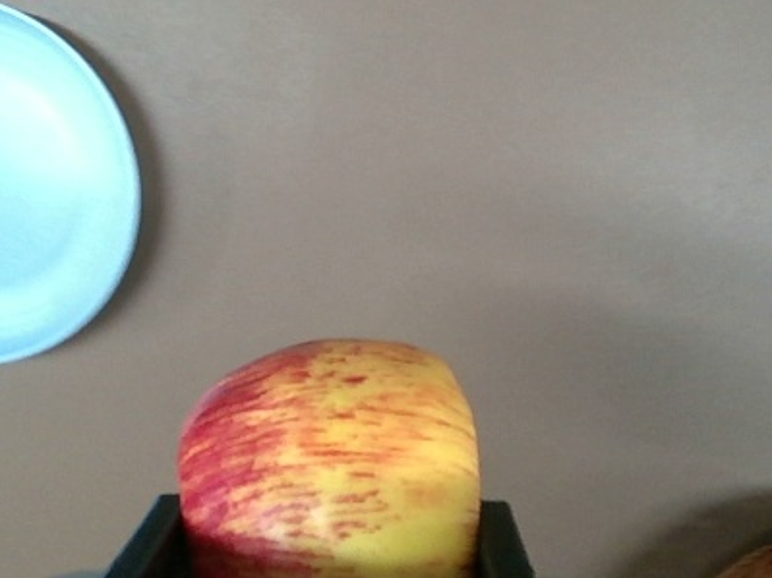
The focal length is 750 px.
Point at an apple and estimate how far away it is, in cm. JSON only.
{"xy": [331, 478], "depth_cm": 12.6}
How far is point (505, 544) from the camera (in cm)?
13.8
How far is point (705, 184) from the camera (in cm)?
42.2
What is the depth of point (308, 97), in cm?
41.2
